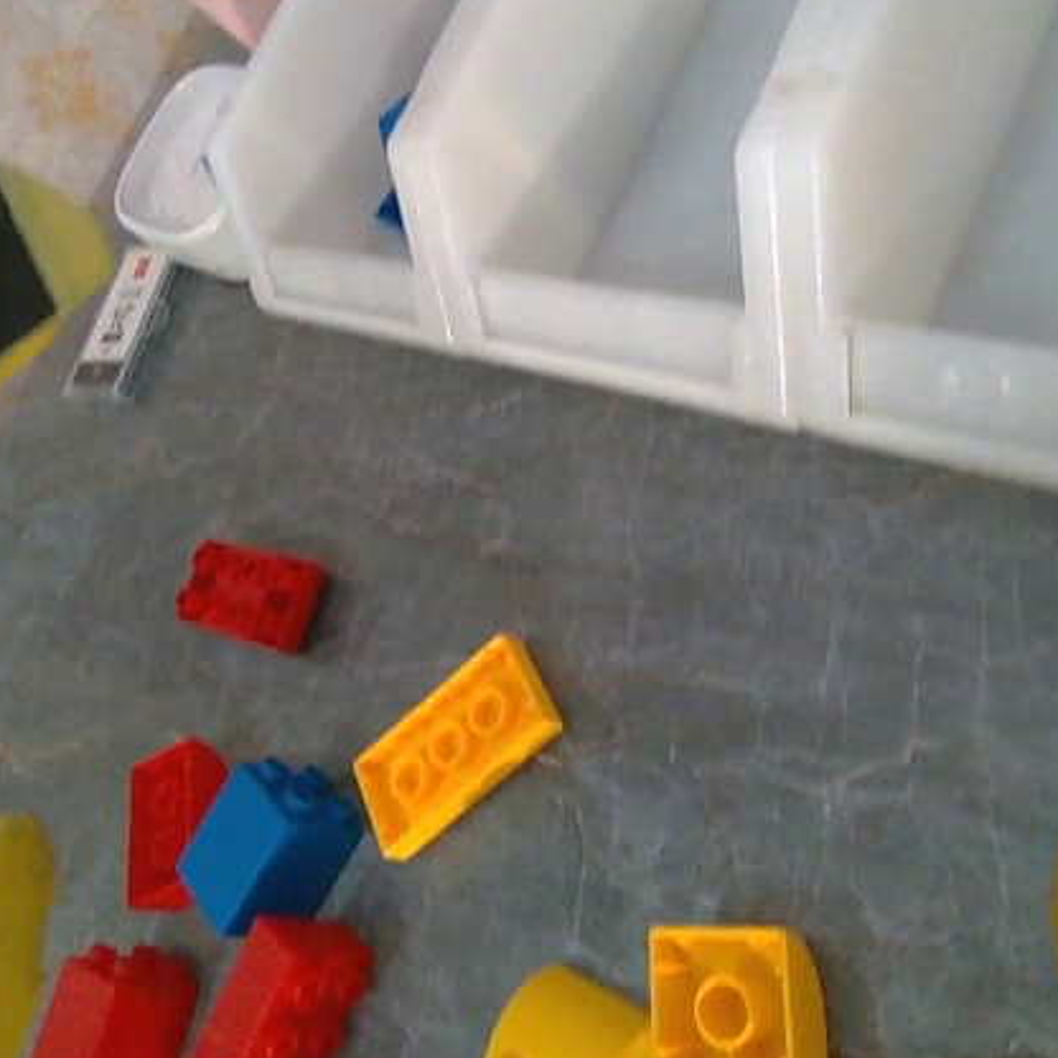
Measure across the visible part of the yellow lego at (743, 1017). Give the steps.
True span ≈ 3.6 cm
Edges: (652, 1017), (825, 1017)
Span in pixels = 825 − 652 = 173 px
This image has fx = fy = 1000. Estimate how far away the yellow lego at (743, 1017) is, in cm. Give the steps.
Depth = focal length × true span / span in pixels = 1000 × 3.6 / 173 = 20.8 cm
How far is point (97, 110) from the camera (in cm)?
64.6
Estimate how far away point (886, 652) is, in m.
0.232
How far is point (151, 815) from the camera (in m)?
0.328
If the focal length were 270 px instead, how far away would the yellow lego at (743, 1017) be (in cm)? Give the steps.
Depth = focal length × true span / span in pixels = 270 × 3.6 / 173 = 5.6 cm
